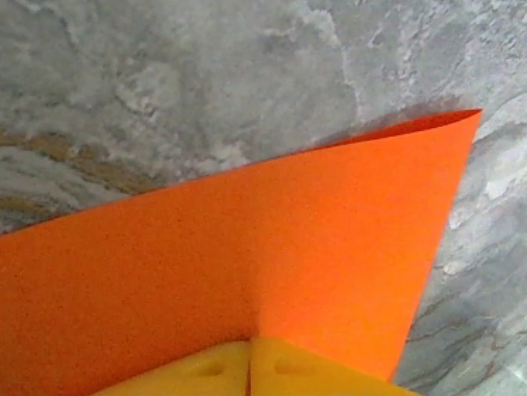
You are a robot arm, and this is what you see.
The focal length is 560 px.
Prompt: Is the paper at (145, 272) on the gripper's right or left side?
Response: left

